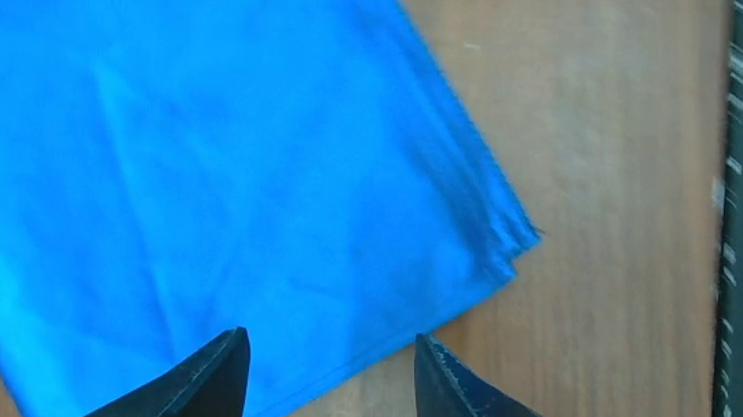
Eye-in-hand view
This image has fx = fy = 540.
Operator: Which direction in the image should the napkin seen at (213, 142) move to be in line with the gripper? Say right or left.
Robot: right
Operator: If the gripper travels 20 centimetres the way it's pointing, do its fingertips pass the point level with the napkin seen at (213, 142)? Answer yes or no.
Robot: yes
